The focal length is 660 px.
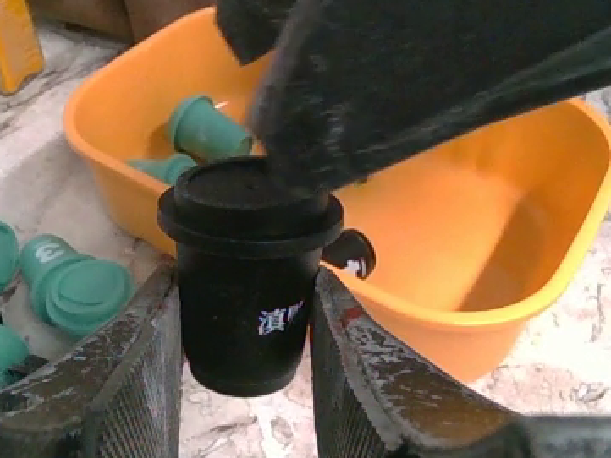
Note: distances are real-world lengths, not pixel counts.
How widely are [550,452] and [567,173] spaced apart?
12.61 inches

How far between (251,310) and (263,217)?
0.77 inches

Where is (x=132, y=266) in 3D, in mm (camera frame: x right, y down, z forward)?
(-87, 19, 331)

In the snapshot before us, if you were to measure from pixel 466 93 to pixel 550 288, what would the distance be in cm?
16.9

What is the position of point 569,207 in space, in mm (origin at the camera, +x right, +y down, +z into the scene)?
(126, -11, 326)

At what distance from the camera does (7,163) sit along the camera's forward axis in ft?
1.26

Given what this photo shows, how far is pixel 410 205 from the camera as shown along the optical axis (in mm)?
359

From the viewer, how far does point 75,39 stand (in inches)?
19.06

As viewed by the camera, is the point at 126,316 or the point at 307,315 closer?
the point at 126,316

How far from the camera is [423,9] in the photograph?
83mm

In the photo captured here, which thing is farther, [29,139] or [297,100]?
[29,139]

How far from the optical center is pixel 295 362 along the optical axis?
14.1 cm

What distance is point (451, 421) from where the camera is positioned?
71mm

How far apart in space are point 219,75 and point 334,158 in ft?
1.08

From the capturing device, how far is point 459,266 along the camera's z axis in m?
0.33

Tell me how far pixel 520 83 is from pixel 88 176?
32.8 centimetres

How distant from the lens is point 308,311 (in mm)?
138

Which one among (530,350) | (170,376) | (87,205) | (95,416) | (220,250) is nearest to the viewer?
(95,416)

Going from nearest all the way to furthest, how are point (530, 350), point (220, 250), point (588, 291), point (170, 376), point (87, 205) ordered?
1. point (170, 376)
2. point (220, 250)
3. point (530, 350)
4. point (588, 291)
5. point (87, 205)

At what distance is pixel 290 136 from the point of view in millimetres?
89

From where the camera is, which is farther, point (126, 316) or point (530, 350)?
point (530, 350)

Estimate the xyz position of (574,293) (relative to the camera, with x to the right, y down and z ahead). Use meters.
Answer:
(0.127, 0.030, 0.325)

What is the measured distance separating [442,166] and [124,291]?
197mm
